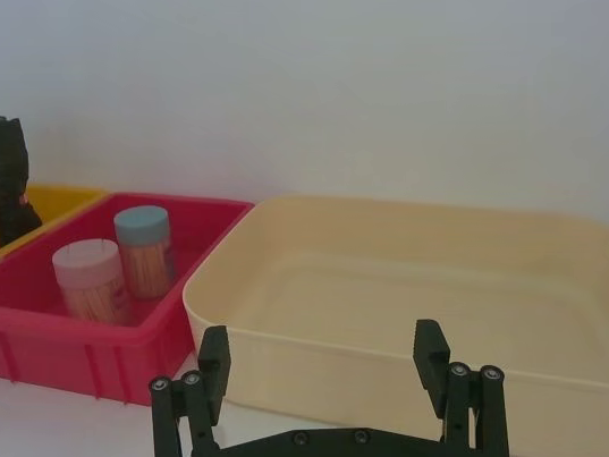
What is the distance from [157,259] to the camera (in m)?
0.424

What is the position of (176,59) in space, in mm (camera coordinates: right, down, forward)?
(-138, -182, 481)

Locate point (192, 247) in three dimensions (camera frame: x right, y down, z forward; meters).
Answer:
(-0.131, 0.023, 0.520)

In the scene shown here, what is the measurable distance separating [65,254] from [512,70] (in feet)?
1.349

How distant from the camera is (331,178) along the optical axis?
1.617 ft

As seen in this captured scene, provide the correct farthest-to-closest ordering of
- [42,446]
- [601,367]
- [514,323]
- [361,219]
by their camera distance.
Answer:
[361,219], [514,323], [601,367], [42,446]

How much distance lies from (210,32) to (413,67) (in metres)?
0.209

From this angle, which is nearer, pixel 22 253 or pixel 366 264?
pixel 22 253

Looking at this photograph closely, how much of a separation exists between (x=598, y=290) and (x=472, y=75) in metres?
0.236

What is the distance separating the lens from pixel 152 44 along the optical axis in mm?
480

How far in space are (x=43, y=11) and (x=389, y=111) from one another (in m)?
0.396

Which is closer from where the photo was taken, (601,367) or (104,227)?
(601,367)

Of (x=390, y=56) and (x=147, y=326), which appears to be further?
(x=390, y=56)

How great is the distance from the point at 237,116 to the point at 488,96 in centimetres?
25.5

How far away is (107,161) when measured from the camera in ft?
1.842

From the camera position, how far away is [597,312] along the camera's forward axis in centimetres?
40.9

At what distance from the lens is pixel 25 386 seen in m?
0.352

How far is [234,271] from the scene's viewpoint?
416 mm

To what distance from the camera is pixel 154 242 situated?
415 millimetres

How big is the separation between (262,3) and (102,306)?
0.316 metres

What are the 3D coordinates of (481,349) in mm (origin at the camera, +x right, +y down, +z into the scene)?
(156, 107, 391)

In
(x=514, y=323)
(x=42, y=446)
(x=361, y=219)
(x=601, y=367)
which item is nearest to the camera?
(x=42, y=446)

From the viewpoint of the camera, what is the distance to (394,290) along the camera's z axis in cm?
46.4
